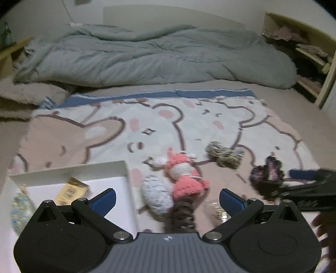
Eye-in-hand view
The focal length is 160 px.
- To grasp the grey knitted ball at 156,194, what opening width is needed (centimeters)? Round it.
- approx. 5 cm
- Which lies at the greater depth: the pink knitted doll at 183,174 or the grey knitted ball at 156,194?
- the pink knitted doll
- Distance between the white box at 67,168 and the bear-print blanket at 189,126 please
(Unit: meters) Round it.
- approx. 0.34 m
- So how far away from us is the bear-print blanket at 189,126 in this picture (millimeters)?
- approx. 451 mm
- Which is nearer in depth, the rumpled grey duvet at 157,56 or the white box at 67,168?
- the white box
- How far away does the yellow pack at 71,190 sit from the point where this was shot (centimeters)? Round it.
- approx. 26 cm
